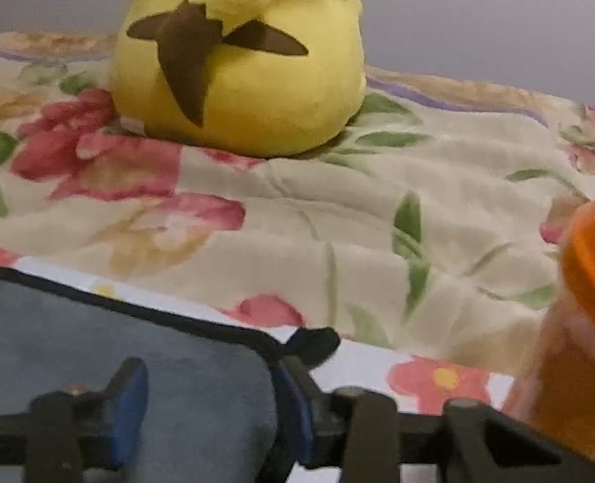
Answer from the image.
Taking depth into account, point (562, 460) and point (401, 203) are 34.0 cm apart.
The depth of point (177, 195) is 38.3 cm.
Between point (279, 187) and point (323, 319), the nearer to the camera turns out to be point (323, 319).
The real-world distance between point (279, 187) and point (480, 297) is approximately 17.5 cm.
Between point (401, 203) and point (480, 297), the one that lies farther from the camera is point (401, 203).
The image puts point (191, 257) at a depth of 32.1 cm.
As far as I can tell, point (562, 460) is 7.2 cm from the camera.
distance from point (191, 257) to point (177, 195) is roughly 8.1 cm
